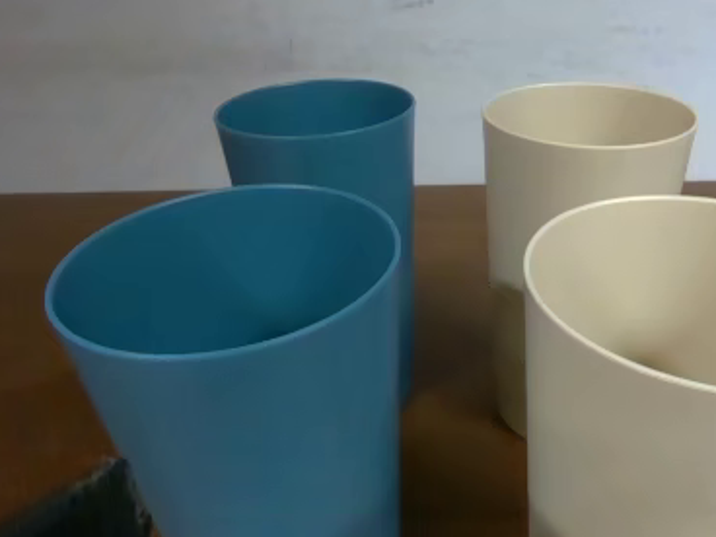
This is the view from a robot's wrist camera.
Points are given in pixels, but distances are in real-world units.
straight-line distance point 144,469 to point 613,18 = 525 millimetres
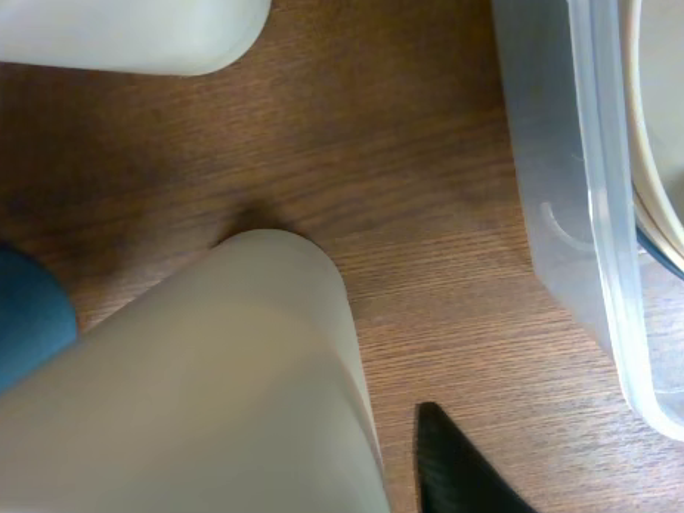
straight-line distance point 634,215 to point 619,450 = 179 millimetres
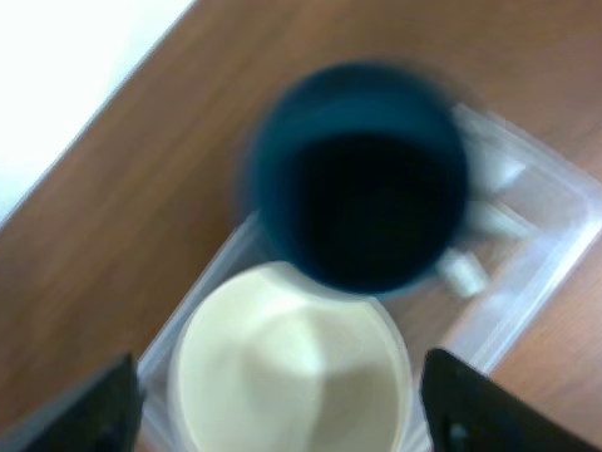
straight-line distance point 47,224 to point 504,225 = 487 millimetres
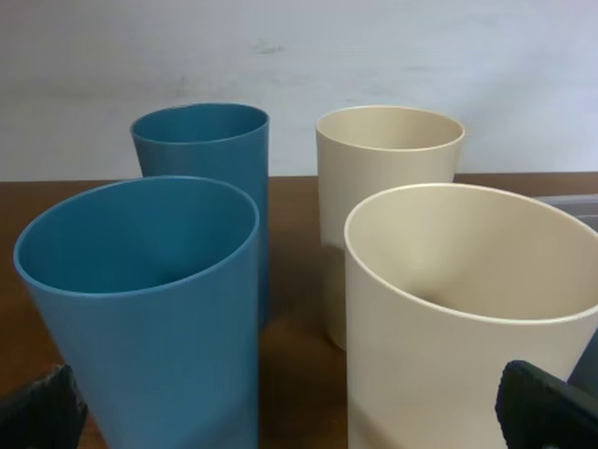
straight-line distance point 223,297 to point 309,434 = 167 millimetres
